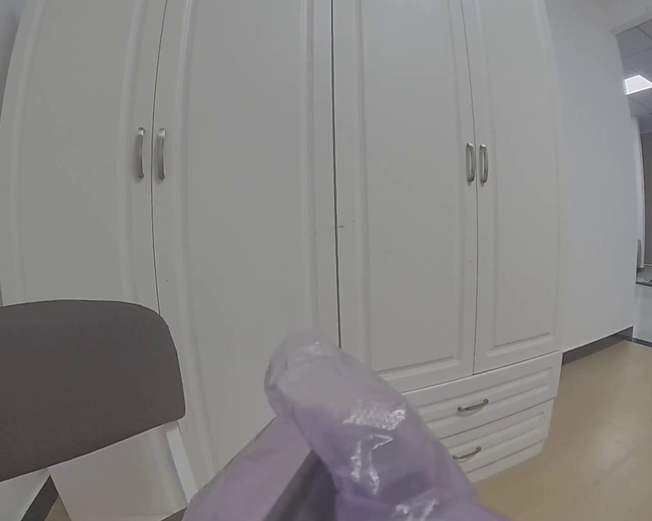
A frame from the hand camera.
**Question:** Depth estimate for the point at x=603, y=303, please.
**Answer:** 176.1 centimetres

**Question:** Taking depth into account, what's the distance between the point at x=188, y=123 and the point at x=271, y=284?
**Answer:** 39.3 centimetres

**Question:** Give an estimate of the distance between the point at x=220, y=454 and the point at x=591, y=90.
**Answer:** 270.4 centimetres

